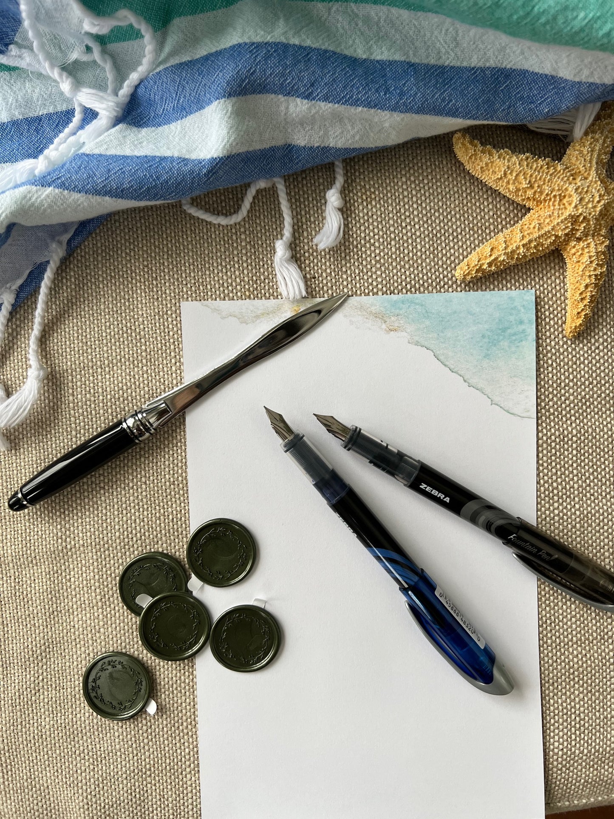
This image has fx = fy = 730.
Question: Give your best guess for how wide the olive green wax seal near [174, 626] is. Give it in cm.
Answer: The width across the olive green wax seal near [174, 626] works out to 2.8 cm.

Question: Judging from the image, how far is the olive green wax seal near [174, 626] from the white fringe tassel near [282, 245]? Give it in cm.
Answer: The olive green wax seal near [174, 626] and the white fringe tassel near [282, 245] are 15.6 cm apart.

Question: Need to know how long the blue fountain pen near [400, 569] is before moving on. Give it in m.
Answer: The longest visible dimension of the blue fountain pen near [400, 569] is 0.145 m.

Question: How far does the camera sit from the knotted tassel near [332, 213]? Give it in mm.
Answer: Measured from the camera, the knotted tassel near [332, 213] is 286 mm away.

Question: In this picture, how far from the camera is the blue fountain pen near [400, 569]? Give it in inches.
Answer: The distance from the camera to the blue fountain pen near [400, 569] is 11.1 in.

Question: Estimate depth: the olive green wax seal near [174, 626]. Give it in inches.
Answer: The range from the camera to the olive green wax seal near [174, 626] is 11.3 in.

